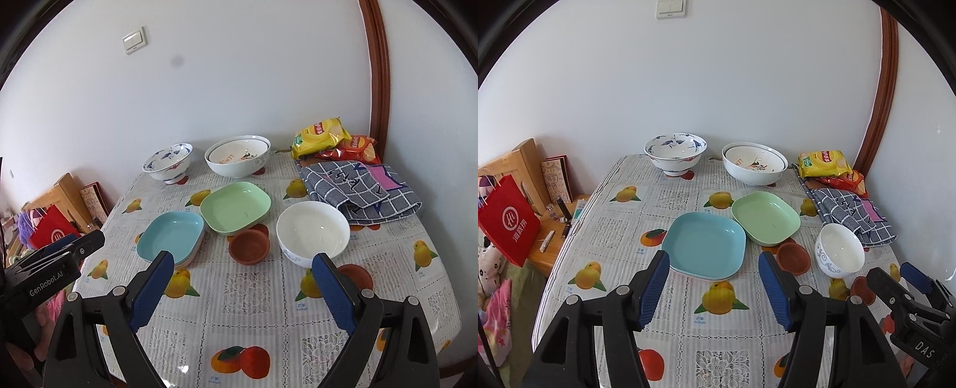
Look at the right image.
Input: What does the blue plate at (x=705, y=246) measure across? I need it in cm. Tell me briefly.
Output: Around 14.6 cm, I'd say.
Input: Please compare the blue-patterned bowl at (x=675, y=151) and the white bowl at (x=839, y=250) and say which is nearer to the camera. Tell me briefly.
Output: It looks like the white bowl is nearer.
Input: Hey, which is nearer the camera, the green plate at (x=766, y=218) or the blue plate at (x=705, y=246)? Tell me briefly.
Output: It's the blue plate.
